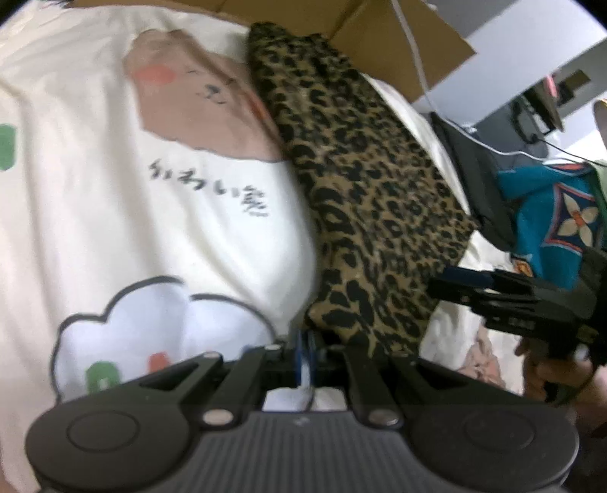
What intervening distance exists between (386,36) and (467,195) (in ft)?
1.091

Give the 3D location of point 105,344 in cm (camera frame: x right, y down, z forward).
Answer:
(-9.5, 4.5, 10.6)

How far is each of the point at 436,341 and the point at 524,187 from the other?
47.3 centimetres

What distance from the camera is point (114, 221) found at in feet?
0.441

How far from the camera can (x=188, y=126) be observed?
18.9 centimetres

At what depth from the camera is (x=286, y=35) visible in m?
0.266

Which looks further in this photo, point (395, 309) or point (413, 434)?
point (395, 309)

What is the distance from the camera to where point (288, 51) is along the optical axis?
25.1 cm

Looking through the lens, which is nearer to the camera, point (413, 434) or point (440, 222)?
point (413, 434)

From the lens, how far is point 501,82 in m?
0.392

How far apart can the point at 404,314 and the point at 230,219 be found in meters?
0.154

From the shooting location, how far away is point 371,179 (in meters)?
0.263

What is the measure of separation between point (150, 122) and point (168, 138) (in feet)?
0.070

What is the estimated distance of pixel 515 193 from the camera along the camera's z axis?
0.489 metres

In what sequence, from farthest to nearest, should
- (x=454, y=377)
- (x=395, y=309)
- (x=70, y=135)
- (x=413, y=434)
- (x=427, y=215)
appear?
(x=427, y=215)
(x=395, y=309)
(x=70, y=135)
(x=454, y=377)
(x=413, y=434)

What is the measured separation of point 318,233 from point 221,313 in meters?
0.098

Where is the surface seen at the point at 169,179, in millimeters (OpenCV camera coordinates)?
(-85, -44, 165)

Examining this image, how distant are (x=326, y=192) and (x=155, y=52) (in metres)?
0.219

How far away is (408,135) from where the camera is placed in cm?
35.2

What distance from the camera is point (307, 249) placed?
0.205 metres

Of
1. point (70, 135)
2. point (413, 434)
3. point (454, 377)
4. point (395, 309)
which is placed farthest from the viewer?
point (395, 309)

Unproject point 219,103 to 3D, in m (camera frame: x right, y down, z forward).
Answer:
(-0.071, -0.123, 0.215)

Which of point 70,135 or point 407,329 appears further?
point 407,329
